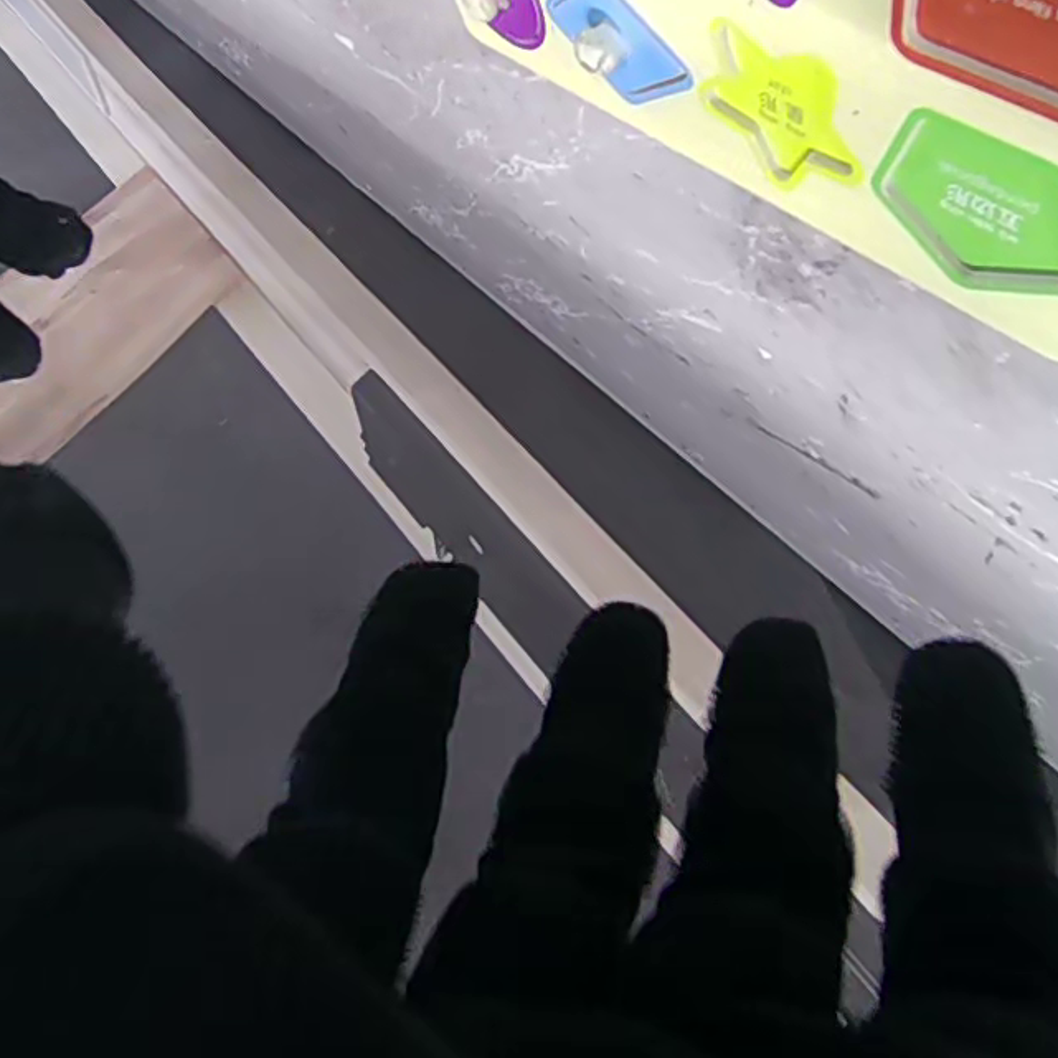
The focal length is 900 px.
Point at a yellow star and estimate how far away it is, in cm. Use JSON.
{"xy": [768, 94], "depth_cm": 21.8}
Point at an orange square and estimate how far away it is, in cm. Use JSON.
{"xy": [1047, 7], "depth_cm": 14.5}
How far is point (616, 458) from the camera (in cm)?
58.4
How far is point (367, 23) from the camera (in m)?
0.421
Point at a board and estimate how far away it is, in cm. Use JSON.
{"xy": [921, 70], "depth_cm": 17.5}
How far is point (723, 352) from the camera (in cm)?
38.1
